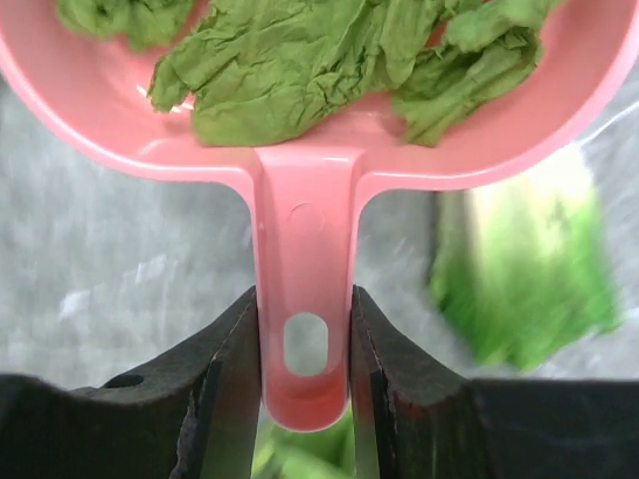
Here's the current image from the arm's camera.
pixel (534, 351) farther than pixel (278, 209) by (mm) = 214
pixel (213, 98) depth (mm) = 116
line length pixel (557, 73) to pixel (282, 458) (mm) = 225
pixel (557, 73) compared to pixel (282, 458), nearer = pixel (557, 73)
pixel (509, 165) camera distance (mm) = 103
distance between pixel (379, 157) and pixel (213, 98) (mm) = 44
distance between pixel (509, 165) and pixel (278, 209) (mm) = 55
